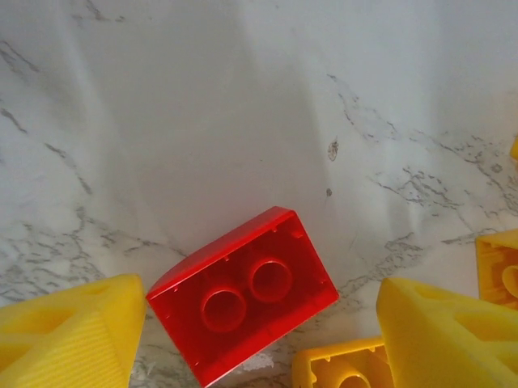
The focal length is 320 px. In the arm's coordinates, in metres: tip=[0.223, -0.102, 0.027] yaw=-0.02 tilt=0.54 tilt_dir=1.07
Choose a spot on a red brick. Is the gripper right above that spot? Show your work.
Red brick: pixel (243, 305)
Going straight down, the gripper lands at: (261, 291)
Offset right in the image ≈ -0.006 m
Offset up in the image ≈ -0.003 m
Image right, in the arm's axes = (cos(yaw), sin(yaw)) = (cos(-0.02), sin(-0.02)) = (1.000, -0.020)
Image up, in the arm's axes = (-sin(yaw), cos(yaw)) = (0.020, 1.000)
Move = offset right × image right + offset up × image up = -0.006 × (1.000, -0.020) + (-0.003) × (0.020, 1.000) = (-0.006, -0.003) m
New position = tip + move = (0.223, -0.102) + (-0.006, -0.003) = (0.217, -0.105) m
Length of the move = √((-0.006)² + (-0.003)²) = 0.007 m
Lined up (within 0.02 m)? 0.007 < 0.02, so yes
